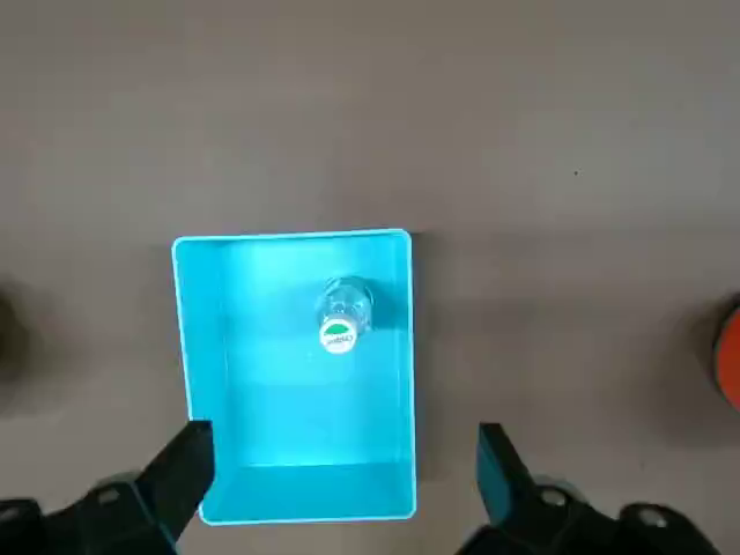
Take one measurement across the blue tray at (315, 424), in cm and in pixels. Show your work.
Actual size ≈ 32.9 cm
Edge pixels: (291, 235), (301, 520)
Size in pixels = √((301 - 291)² + (520 - 235)²) = 285 px
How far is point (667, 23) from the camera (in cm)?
51.0
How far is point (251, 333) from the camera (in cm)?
56.4
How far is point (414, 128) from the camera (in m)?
0.526
